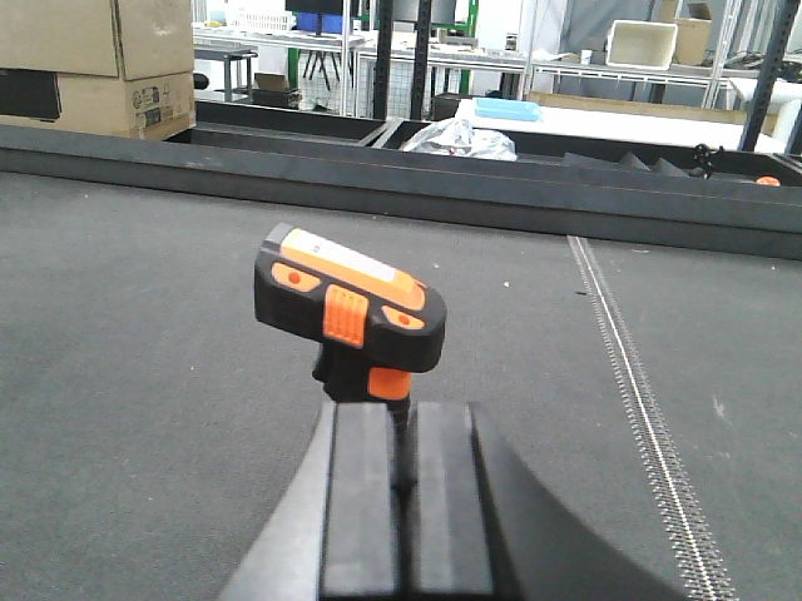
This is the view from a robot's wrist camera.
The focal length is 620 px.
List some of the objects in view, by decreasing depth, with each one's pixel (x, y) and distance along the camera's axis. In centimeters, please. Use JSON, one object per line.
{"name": "blue plastic package", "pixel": [493, 108], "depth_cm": 226.4}
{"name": "clear plastic bag", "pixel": [450, 137], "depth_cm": 169.0}
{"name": "cardboard box", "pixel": [124, 68], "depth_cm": 98.0}

